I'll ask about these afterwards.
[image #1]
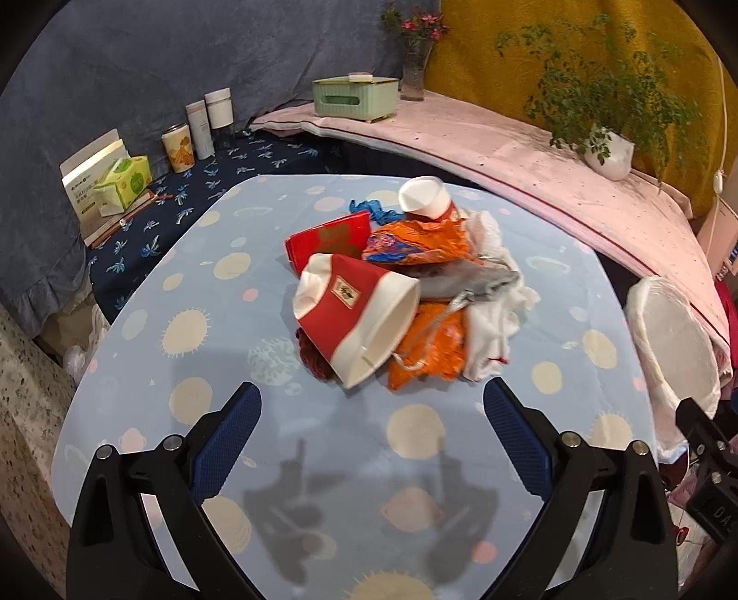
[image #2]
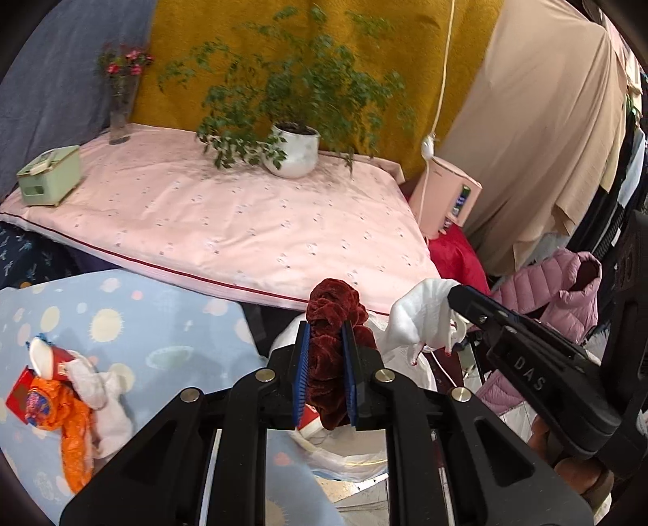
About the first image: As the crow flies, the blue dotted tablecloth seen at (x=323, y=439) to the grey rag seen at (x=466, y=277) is 16cm.
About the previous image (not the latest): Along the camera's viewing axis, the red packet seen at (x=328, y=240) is 29cm out.
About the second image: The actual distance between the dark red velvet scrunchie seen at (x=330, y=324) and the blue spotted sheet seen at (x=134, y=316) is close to 34cm.
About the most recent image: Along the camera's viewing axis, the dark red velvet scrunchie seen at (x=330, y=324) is 13cm out.
